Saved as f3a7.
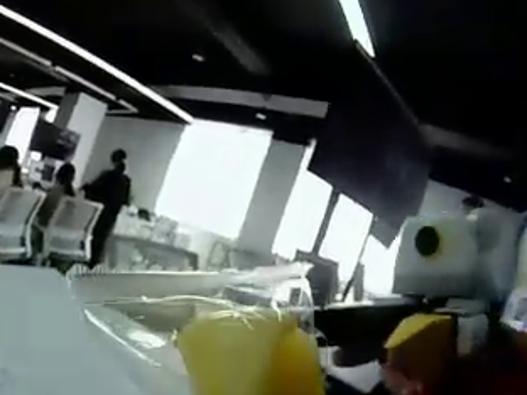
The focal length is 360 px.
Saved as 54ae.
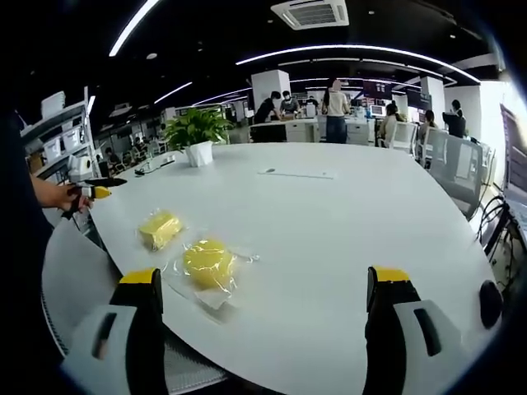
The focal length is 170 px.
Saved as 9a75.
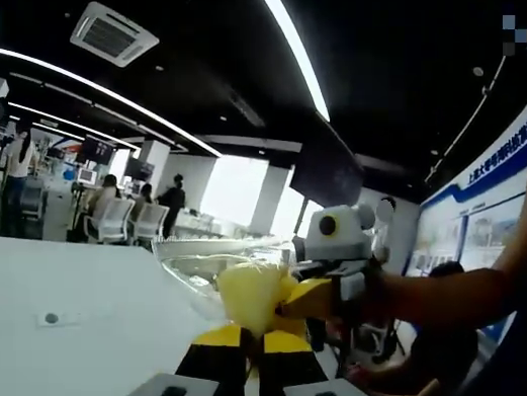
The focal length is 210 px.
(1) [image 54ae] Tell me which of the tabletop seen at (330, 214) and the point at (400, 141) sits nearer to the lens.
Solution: The tabletop seen at (330, 214)
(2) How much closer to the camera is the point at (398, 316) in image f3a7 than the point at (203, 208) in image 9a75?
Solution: 4.18 m
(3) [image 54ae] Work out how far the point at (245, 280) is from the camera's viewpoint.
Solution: 0.24 m
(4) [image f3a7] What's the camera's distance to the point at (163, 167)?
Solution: 4.50 m
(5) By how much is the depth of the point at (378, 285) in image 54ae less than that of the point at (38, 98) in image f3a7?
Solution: 4.55 m
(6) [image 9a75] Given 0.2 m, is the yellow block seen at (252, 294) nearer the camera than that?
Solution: Yes
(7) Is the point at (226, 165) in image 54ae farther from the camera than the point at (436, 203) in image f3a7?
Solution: No
